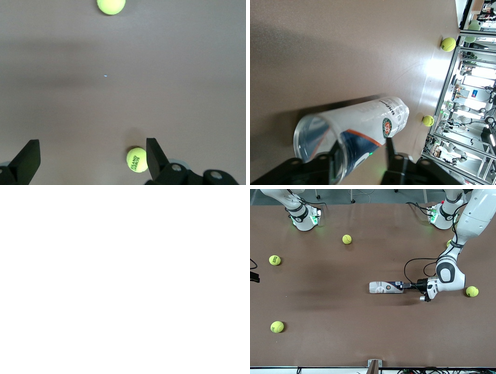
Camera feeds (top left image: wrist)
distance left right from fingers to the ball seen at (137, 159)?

Just about 10.7 centimetres to the right.

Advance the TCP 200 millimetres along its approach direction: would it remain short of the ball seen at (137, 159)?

Yes

